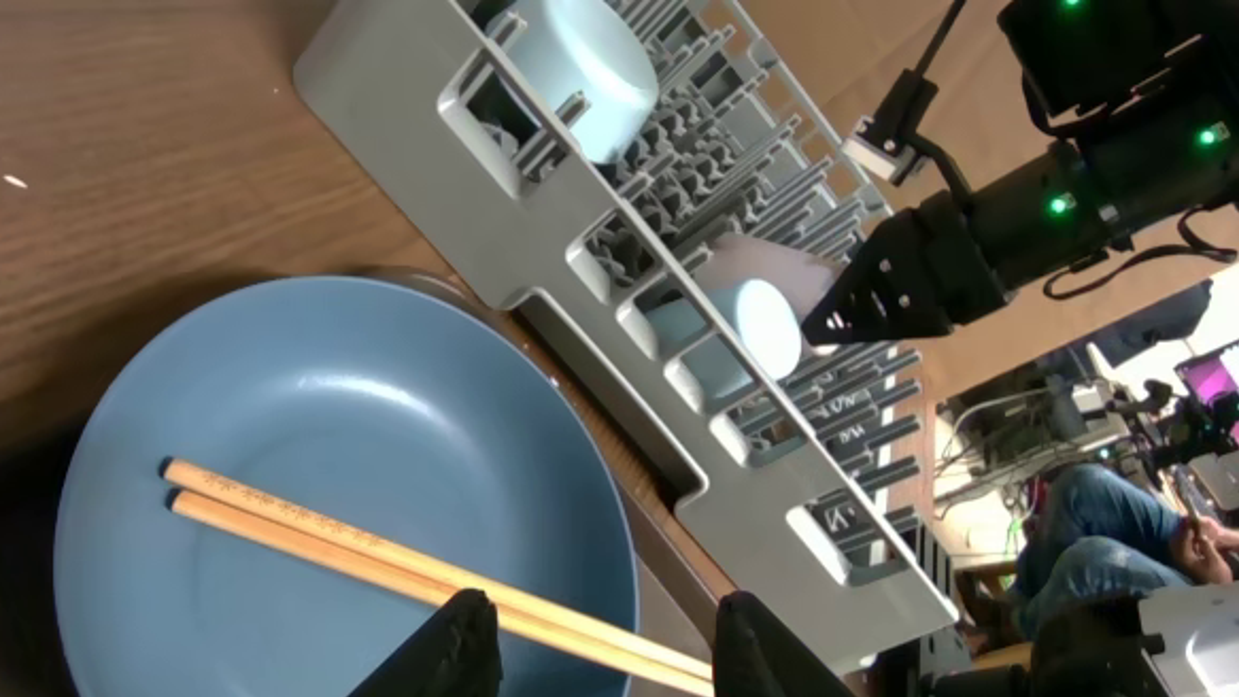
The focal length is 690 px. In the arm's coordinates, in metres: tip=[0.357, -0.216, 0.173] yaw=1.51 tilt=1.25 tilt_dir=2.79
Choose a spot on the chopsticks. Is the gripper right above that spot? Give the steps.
Chopsticks: at (345, 540)
Where the gripper would land: below the picture
Offset right in the picture ≈ 0.016 m
Offset up in the picture ≈ 0.074 m
Picture right, in the arm's axes = (cos(yaw), sin(yaw)) = (cos(1.51), sin(1.51)) = (0.061, 0.998)
Picture up, in the arm's axes = (-sin(yaw), cos(yaw)) = (-0.998, 0.061)
Move = offset right × picture right + offset up × picture up = 0.016 × (0.061, 0.998) + 0.074 × (-0.998, 0.061) = (-0.073, 0.020) m
Goal = tip + move = (0.357, -0.216) + (-0.073, 0.020) = (0.284, -0.196) m
Length of the move = √((-0.073)² + 0.020²) = 0.076 m
Lined up (within 0.02 m)? 0.076 ≥ 0.02, so no
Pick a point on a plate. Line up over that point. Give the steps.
Plate: at (302, 428)
Where the gripper would land: below the picture
Offset right in the picture ≈ -0.005 m
Offset up in the picture ≈ 0.122 m
Picture right, in the arm's axes = (cos(yaw), sin(yaw)) = (cos(1.51), sin(1.51)) = (0.061, 0.998)
Picture up, in the arm's axes = (-sin(yaw), cos(yaw)) = (-0.998, 0.061)
Move = offset right × picture right + offset up × picture up = -0.005 × (0.061, 0.998) + 0.122 × (-0.998, 0.061) = (-0.122, 0.002) m
Goal = tip + move = (0.357, -0.216) + (-0.122, 0.002) = (0.235, -0.214) m
Length of the move = √((-0.122)² + 0.002²) = 0.122 m
Already lined up (within 0.02 m)? 0.122 ≥ 0.02, so no
